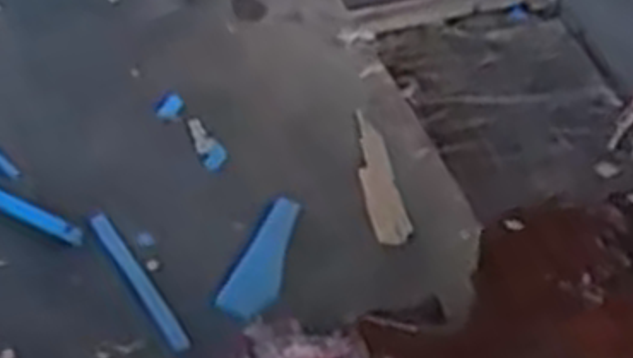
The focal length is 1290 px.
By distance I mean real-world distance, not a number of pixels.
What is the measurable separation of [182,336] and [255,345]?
78 mm

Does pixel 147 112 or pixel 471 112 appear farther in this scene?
pixel 471 112

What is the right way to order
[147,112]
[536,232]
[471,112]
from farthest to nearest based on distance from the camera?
[471,112]
[147,112]
[536,232]

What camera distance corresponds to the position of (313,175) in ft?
3.997

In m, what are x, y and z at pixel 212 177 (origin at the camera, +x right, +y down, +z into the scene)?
(-0.098, -0.002, 1.219)

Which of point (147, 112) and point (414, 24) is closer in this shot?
point (147, 112)

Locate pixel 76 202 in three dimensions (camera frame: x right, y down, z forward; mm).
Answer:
(-224, 22, 1193)

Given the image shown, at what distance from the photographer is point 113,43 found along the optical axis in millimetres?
1345

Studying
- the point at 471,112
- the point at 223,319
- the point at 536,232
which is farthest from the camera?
the point at 471,112

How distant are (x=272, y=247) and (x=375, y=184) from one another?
0.125 metres

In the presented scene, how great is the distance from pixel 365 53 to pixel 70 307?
0.424 meters

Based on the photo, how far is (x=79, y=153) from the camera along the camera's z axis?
3.998ft

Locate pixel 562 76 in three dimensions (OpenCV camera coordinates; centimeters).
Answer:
(26.7, -11.1, 142.4)

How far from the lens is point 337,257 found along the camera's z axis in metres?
1.169

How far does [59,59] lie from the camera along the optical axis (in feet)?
4.355

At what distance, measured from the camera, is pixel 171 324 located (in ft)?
3.650

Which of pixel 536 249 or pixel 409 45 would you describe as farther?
pixel 409 45

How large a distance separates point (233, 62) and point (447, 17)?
12.16 inches

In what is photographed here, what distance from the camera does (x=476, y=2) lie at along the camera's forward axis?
4.997ft

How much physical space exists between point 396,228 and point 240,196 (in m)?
0.148

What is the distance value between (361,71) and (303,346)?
376 millimetres

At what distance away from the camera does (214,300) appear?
1140mm

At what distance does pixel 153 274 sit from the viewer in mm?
1143
